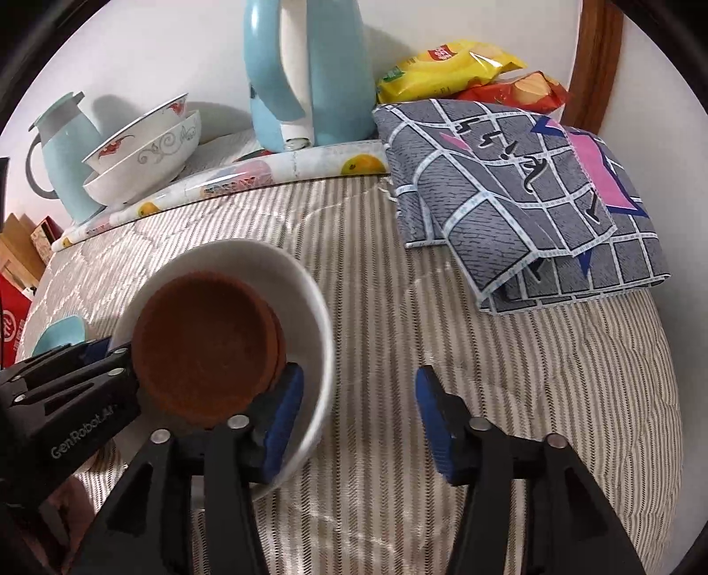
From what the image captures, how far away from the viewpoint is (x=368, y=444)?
0.128 meters

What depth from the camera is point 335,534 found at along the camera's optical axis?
0.335ft

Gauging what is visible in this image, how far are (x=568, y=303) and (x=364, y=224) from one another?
0.169m

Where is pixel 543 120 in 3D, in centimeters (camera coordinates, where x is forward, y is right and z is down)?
(15.7, 16.1, -15.8)

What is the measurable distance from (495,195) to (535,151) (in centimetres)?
10.5

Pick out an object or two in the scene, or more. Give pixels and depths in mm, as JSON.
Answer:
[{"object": "white bowl", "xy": [309, 282], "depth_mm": 105}]

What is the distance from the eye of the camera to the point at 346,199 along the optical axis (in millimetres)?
221

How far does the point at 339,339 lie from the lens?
159 millimetres

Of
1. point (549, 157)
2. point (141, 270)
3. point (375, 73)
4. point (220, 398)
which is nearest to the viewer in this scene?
point (220, 398)

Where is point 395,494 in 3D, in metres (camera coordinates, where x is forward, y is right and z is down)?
(0.113, 0.018, 0.098)

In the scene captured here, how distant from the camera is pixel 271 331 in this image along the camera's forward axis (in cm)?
11.5

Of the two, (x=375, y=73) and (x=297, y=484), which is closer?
(x=297, y=484)

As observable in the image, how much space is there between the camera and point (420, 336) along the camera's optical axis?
15.6 cm

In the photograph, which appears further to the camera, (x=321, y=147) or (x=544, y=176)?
(x=321, y=147)

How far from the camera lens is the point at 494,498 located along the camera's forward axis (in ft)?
0.143

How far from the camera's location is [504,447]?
0.196 ft

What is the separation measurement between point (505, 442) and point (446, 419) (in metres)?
0.020

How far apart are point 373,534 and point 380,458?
0.045m
